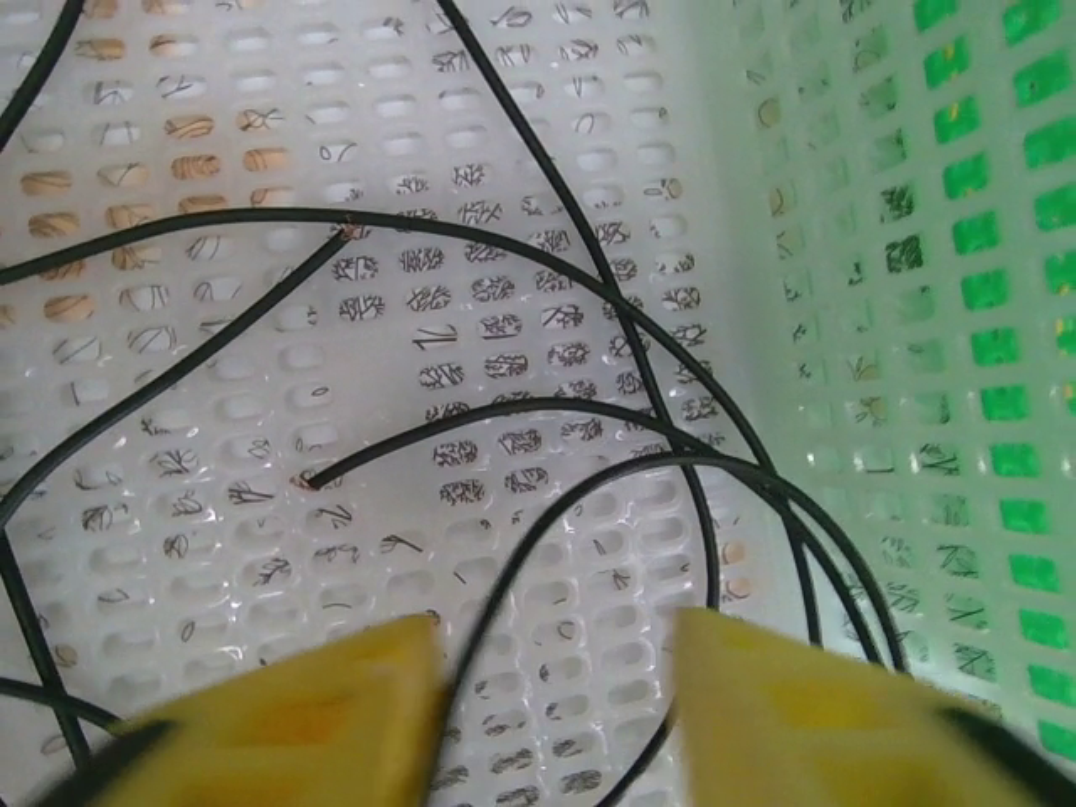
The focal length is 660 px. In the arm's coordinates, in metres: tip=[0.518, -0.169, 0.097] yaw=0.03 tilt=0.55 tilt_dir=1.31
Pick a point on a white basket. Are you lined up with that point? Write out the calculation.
White basket: pixel (202, 152)
Where the gripper would land: (506, 567)
Offset right in the image ≈ -0.070 m
Offset up in the image ≈ 0.097 m
Image right, in the arm's axes = (cos(yaw), sin(yaw)) = (cos(0.03), sin(0.03)) = (1.000, 0.030)
Image up, in the arm's axes = (-sin(yaw), cos(yaw)) = (-0.030, 1.000)
Move = offset right × image right + offset up × image up = -0.070 × (1.000, 0.030) + 0.097 × (-0.030, 1.000) = (-0.073, 0.095) m
Target = tip + move = (0.518, -0.169) + (-0.073, 0.095) = (0.445, -0.074) m
Length of the move = √((-0.073)² + 0.095²) = 0.120 m
Lined up (within 0.02 m)? 0.120 ≥ 0.02, so no
